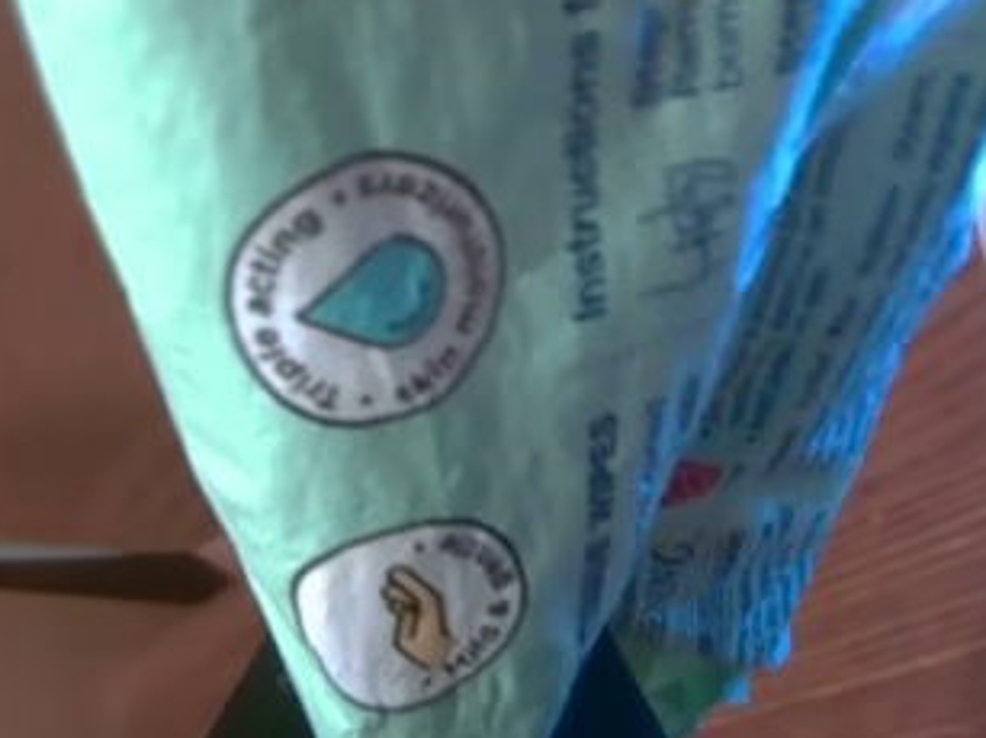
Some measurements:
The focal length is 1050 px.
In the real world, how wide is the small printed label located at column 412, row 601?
About 0.013 m
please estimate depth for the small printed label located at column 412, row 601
About 0.059 m
